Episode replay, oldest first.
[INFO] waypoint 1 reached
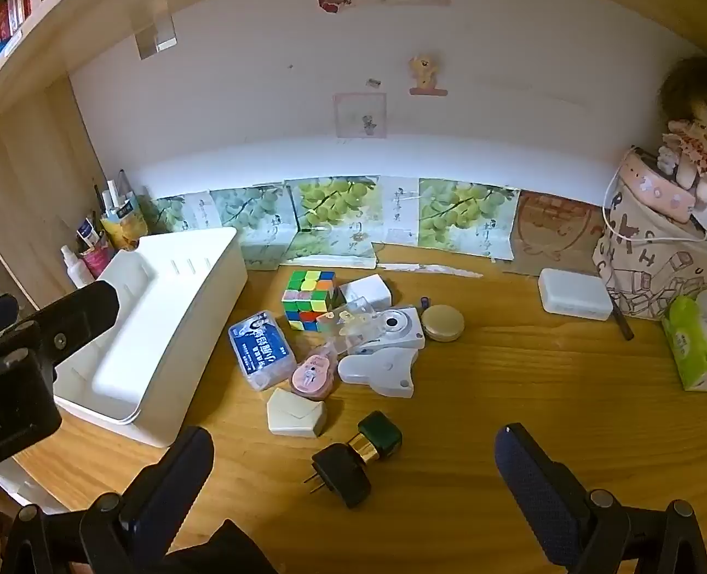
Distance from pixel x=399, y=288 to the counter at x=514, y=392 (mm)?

209

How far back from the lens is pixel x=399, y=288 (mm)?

464

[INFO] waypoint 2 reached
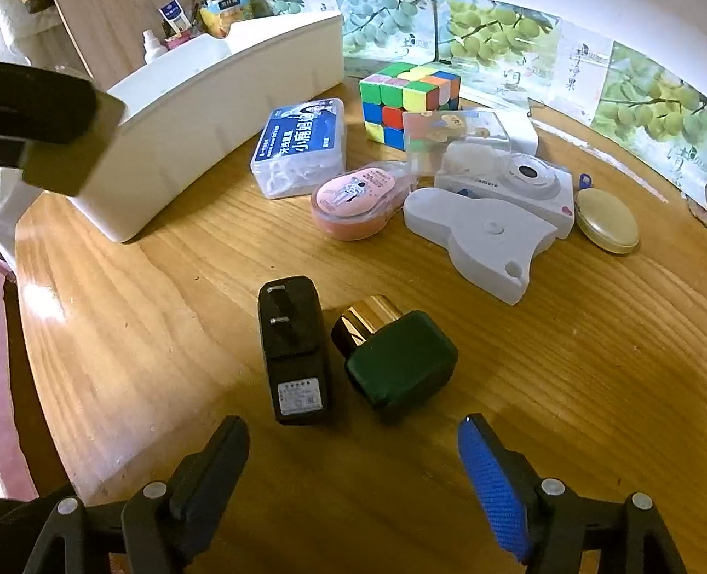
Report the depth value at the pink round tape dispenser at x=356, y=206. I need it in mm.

187

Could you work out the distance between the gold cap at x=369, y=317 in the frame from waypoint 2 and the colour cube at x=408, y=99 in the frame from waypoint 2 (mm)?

160

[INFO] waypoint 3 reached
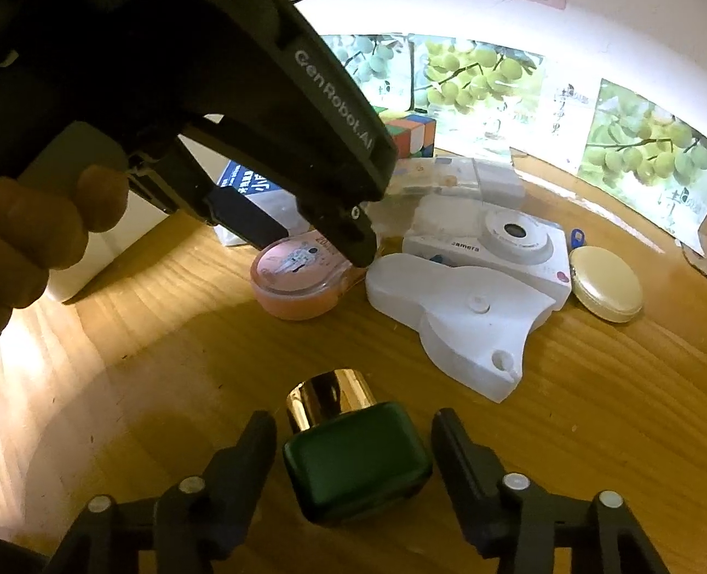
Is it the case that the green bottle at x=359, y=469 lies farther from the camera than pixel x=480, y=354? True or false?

false

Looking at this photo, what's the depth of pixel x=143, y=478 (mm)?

105

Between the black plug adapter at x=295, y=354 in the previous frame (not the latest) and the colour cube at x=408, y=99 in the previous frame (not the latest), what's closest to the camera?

black plug adapter

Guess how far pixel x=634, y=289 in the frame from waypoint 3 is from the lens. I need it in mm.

143

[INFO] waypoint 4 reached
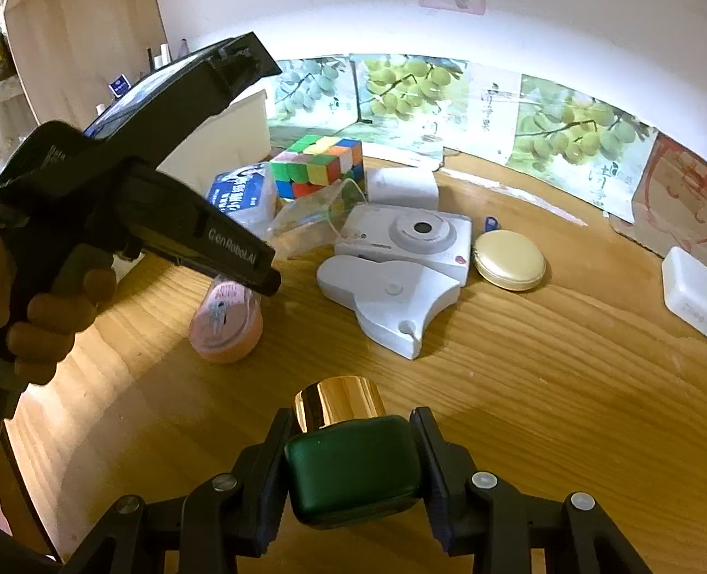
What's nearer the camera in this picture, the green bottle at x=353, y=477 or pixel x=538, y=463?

green bottle at x=353, y=477

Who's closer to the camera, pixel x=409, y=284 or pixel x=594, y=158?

pixel x=409, y=284

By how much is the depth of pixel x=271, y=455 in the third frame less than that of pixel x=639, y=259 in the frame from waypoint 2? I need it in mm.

70

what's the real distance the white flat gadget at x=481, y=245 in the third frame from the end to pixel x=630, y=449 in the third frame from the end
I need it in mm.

133

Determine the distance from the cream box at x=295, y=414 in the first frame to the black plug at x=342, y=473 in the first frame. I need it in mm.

77

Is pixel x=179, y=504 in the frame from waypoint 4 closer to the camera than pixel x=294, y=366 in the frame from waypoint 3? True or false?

true

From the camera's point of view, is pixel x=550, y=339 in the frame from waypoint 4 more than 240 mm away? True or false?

false

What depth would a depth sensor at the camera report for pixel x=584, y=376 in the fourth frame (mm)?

164

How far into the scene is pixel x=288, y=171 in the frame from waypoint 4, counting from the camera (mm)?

251

